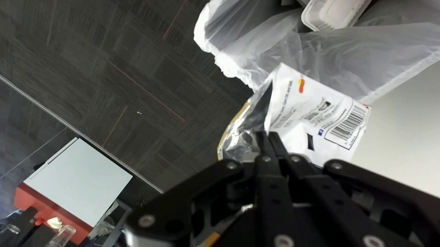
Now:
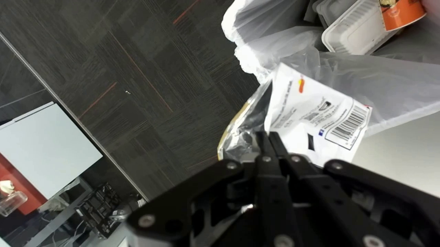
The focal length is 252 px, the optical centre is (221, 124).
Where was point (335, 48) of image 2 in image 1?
[318, 26]
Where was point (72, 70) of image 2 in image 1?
[85, 105]
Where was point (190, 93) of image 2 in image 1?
[196, 99]
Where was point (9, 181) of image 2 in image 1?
[56, 218]
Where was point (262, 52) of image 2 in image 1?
[239, 55]
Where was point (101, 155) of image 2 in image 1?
[131, 176]
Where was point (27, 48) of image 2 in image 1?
[42, 94]
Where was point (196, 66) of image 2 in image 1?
[195, 73]
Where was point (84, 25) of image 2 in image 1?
[85, 61]
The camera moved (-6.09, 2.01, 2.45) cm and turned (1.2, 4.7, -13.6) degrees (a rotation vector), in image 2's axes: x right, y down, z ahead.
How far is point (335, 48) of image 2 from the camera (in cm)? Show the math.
Same point in image 1: (318, 26)
Lens distortion: small
With the camera's turn undone = (318, 26) rotated by (-1.2, -4.7, 13.6) degrees = (313, 57)
Disparity in x = 313 − 335 = -22 px
Pixels from centre = 313 − 221 = 92 px
Depth = (focal length × move right − pixels from centre × move ahead) ÷ disparity = (252 × (-6.09) − 92 × 2.45) ÷ (-22) = (-1534.68 − 225.4) ÷ (-22) = -1760.08 ÷ (-22) = 80.0 cm
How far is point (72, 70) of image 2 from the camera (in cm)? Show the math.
Same point in image 1: (85, 105)
Lens distortion: small
With the camera's turn undone = (85, 105) rotated by (-1.2, -4.7, 13.6) degrees = (66, 74)
Disparity in x = 66 − 72 = -6 px, too small to triangulate
Depth ≈ 187.8 cm
